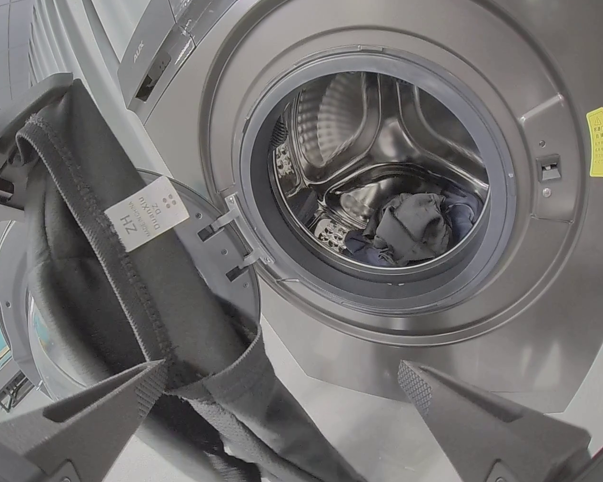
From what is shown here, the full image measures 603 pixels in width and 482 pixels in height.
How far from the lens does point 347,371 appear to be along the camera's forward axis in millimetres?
490

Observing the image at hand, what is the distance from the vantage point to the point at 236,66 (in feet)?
0.774

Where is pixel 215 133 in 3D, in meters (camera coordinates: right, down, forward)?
(-0.117, -0.148, 0.310)

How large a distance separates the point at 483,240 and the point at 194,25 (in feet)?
1.268

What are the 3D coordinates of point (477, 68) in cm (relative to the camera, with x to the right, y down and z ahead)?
(13.9, -13.1, 14.5)

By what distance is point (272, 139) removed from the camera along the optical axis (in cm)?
32.1

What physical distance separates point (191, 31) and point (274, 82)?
5.03 inches

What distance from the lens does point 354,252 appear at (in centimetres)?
53.9

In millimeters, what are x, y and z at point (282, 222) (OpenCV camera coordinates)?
(-30, -29, 395)

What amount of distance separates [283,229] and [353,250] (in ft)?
0.705

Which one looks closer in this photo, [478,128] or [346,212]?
[478,128]

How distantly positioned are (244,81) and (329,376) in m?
0.604

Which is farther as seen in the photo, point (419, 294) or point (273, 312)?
point (273, 312)

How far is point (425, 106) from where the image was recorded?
1.312 ft

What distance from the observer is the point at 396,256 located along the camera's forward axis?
1.217ft

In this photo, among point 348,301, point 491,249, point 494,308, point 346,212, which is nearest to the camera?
point 491,249

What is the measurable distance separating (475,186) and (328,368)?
496 millimetres

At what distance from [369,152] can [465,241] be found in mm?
294

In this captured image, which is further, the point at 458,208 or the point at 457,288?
the point at 458,208

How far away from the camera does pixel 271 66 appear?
222 mm

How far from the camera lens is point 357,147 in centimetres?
51.2

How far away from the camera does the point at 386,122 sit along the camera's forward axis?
0.445 metres

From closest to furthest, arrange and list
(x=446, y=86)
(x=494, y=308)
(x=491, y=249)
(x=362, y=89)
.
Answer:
(x=446, y=86)
(x=491, y=249)
(x=494, y=308)
(x=362, y=89)
